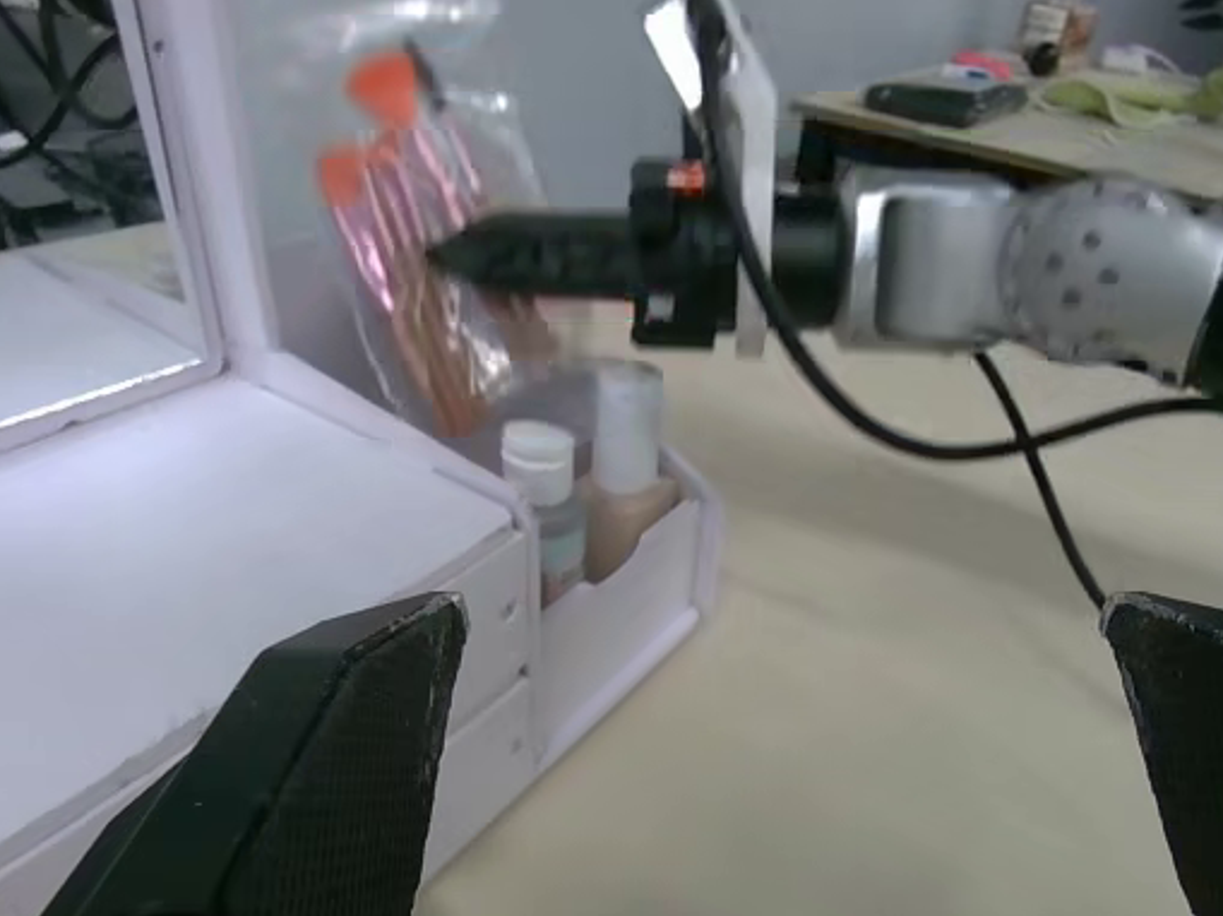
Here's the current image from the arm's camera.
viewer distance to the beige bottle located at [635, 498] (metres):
0.353
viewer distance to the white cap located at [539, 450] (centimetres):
30.1
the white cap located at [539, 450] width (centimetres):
2.3
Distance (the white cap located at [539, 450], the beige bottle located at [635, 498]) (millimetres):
60
